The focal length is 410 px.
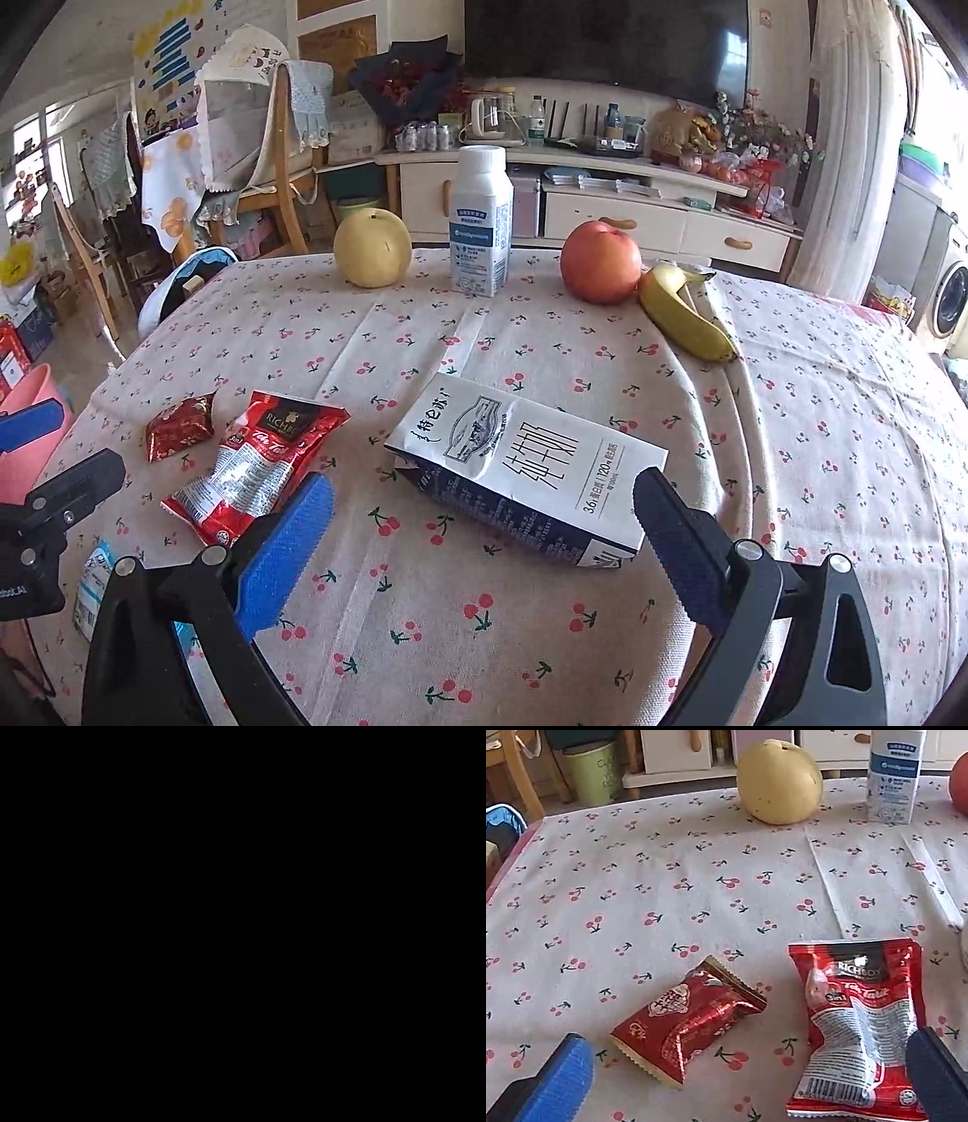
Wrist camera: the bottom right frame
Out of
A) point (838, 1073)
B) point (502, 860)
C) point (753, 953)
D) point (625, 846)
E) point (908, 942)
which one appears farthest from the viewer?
point (502, 860)

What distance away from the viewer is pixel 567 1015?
0.230 metres

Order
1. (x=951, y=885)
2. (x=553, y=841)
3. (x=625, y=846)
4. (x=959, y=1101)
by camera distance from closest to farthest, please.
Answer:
1. (x=959, y=1101)
2. (x=951, y=885)
3. (x=625, y=846)
4. (x=553, y=841)

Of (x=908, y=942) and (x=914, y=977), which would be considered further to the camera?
(x=908, y=942)

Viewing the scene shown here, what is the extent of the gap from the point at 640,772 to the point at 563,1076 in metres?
1.477

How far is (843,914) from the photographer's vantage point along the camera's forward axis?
27.4cm

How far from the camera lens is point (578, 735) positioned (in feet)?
4.388

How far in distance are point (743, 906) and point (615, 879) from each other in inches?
4.67

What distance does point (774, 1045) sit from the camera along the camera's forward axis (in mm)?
206

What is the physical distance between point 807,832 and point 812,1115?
0.265m

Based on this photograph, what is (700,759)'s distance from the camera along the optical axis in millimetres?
1354

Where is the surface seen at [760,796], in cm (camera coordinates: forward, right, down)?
(34.6, 2.9, -11.5)

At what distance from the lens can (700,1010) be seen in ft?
0.654

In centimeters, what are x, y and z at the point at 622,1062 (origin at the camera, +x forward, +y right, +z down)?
(20.5, -5.7, 7.3)

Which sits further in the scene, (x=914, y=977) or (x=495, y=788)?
(x=495, y=788)

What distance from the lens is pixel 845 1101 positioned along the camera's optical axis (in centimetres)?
15.9

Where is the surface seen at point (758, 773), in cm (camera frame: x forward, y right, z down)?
(33.8, 2.7, -13.4)

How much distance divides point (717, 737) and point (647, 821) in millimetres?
1096

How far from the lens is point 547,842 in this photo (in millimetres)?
405

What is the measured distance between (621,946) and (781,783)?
0.634 ft

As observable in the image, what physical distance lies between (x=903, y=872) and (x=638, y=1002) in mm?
225

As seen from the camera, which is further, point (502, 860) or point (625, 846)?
point (502, 860)

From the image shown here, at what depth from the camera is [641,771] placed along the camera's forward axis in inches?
55.40
